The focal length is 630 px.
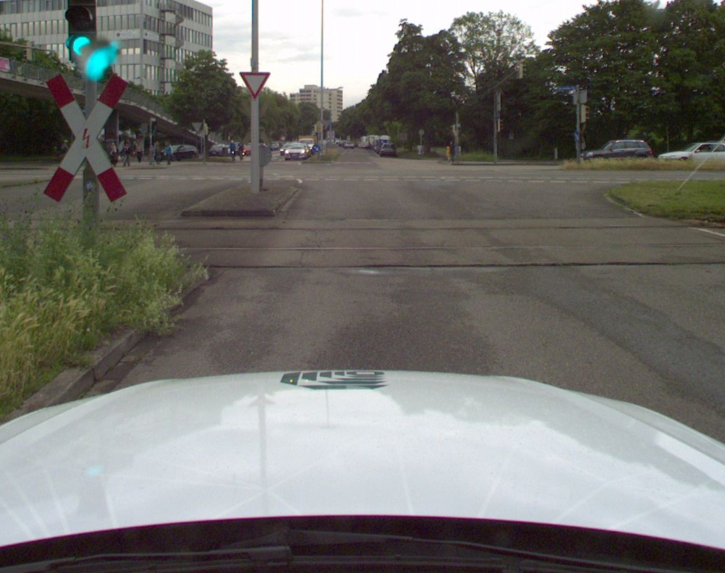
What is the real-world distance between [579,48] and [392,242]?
4879cm

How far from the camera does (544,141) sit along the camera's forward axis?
193ft

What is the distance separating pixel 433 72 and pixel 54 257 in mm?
61220

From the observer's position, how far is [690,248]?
9.54m

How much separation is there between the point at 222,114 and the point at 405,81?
21089mm

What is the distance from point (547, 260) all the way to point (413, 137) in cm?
6942

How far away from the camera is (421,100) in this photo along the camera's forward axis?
61581mm

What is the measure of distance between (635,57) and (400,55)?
80.1 feet

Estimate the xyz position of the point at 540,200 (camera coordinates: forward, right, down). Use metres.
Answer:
(15.76, 4.35, -2.08)

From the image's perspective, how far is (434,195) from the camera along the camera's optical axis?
16.9m

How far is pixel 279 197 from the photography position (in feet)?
51.7

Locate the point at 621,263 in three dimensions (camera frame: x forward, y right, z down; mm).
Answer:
(8432, 3277, -329)

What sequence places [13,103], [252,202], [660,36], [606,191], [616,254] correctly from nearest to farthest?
[616,254] → [252,202] → [606,191] → [13,103] → [660,36]

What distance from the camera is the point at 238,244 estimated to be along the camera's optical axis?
381 inches

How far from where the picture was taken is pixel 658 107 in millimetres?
49192

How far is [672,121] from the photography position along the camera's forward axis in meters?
53.5

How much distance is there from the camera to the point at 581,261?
8.48 meters

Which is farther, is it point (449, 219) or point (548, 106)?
point (548, 106)

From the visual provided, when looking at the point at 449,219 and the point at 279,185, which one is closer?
the point at 449,219

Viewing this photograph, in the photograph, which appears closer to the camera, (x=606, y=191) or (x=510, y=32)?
(x=606, y=191)

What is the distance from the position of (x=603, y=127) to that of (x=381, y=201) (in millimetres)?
47333

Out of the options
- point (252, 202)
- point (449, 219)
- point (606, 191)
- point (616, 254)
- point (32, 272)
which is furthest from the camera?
point (606, 191)

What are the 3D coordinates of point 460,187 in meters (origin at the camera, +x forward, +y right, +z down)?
(19.07, 2.92, -2.94)
